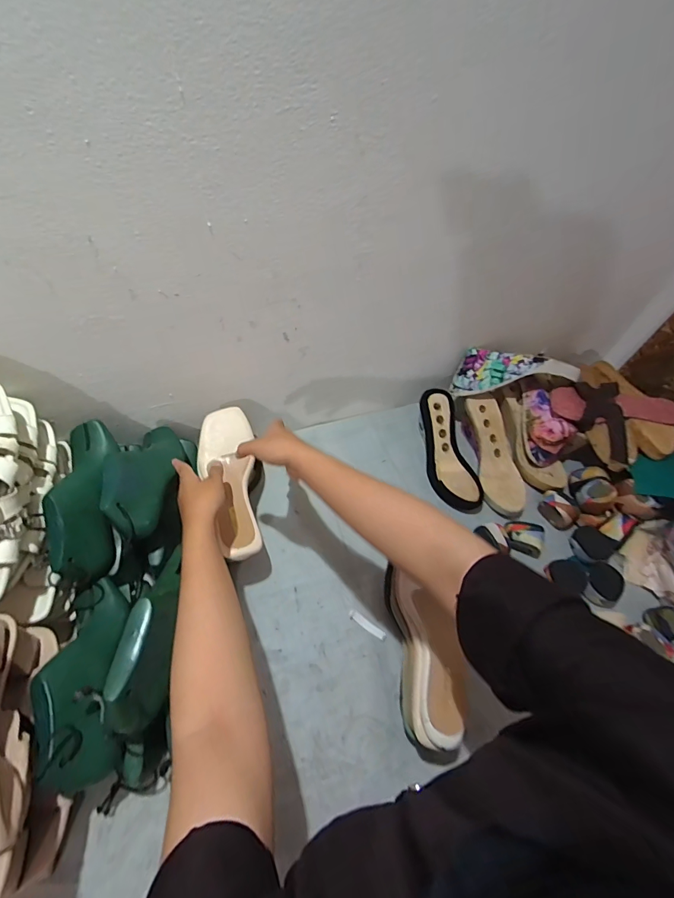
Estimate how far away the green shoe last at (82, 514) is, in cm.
56.5
